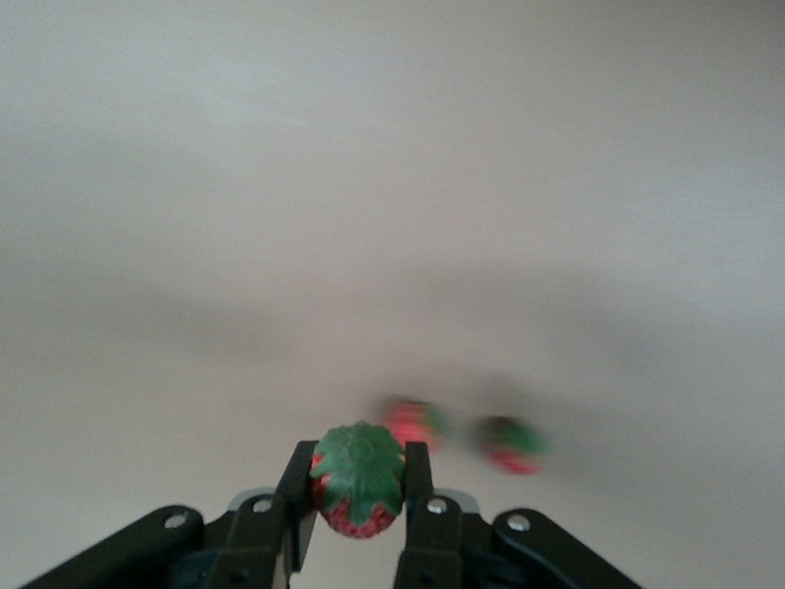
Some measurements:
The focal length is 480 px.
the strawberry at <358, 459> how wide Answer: About 26 millimeters.
